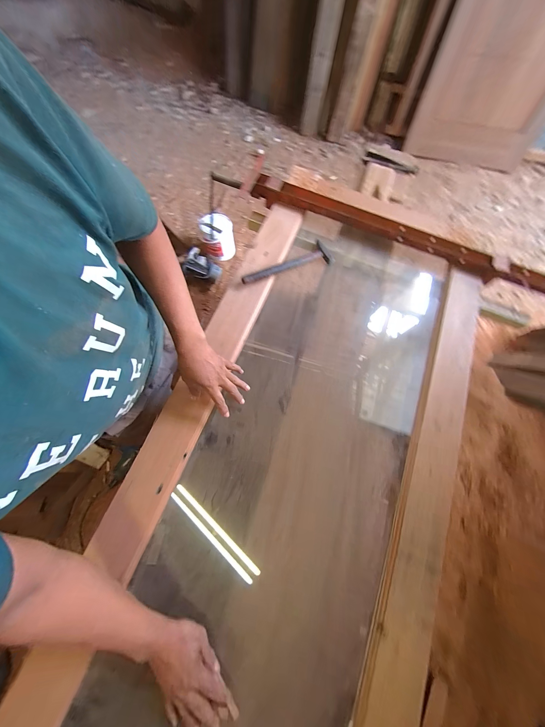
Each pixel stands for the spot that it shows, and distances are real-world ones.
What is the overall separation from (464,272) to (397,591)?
0.867 metres

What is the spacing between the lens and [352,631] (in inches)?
21.91

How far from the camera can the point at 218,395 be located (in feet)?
1.743

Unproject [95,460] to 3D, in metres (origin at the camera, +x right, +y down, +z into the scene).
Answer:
(-0.879, 0.483, 1.227)

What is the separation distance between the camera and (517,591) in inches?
24.96

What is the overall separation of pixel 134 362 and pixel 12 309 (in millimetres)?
201

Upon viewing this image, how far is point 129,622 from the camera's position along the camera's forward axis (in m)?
0.399

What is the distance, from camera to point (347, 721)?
0.452 meters

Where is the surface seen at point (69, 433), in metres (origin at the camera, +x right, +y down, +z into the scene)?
(-0.223, 0.077, 0.271)

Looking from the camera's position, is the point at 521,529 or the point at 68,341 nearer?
the point at 68,341

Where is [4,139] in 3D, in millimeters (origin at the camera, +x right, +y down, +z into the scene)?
(-166, -138, 152)

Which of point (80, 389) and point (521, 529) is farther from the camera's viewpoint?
point (521, 529)

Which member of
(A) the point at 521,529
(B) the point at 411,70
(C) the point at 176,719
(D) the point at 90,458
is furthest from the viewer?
(B) the point at 411,70

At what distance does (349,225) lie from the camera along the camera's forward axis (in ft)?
2.608

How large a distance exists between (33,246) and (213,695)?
2.349 ft

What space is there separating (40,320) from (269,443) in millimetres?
492

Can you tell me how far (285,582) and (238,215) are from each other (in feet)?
6.587

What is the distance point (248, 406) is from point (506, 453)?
89.8cm

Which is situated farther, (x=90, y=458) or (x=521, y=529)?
(x=90, y=458)

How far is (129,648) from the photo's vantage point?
38.9cm

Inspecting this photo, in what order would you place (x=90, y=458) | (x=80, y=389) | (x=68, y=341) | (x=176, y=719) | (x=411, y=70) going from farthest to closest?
(x=411, y=70) → (x=90, y=458) → (x=176, y=719) → (x=80, y=389) → (x=68, y=341)

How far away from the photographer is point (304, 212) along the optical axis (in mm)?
807

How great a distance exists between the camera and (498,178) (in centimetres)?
181.7
